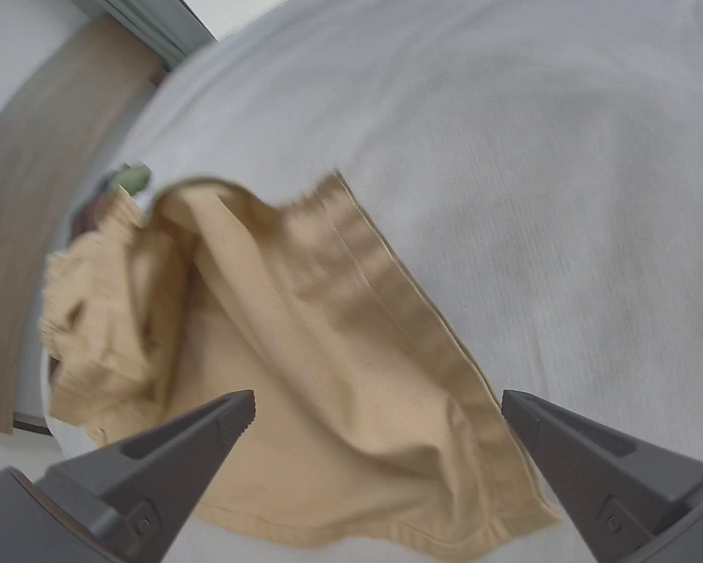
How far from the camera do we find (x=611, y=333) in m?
0.09

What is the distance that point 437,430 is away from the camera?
0.333 feet

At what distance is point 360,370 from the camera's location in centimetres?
13.0

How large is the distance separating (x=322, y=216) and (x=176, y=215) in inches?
3.87

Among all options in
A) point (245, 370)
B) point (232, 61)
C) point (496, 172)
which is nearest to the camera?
point (496, 172)

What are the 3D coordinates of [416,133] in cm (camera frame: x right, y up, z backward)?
(4.5, 10.5, -17.0)

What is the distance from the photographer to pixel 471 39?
18.1 cm

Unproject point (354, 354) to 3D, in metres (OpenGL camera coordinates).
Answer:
(0.001, -0.037, -0.134)

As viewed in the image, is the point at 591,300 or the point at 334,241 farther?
the point at 334,241

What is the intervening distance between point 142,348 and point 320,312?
121 millimetres

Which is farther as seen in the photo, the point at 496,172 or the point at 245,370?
the point at 245,370

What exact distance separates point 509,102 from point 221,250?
209mm

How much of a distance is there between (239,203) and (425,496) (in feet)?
0.63

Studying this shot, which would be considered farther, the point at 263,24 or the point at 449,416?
the point at 263,24

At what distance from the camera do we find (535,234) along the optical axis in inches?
4.52

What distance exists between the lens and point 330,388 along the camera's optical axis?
12.2cm

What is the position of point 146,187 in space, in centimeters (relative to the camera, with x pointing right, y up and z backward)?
(-36.7, 15.7, -39.3)

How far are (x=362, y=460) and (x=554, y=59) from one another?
0.31 metres

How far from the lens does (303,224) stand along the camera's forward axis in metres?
0.18

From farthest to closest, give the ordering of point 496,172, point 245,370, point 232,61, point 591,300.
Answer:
point 232,61, point 245,370, point 496,172, point 591,300

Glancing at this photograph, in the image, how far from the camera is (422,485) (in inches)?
3.86

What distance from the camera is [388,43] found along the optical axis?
9.19 inches

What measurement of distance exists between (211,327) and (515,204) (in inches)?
8.91
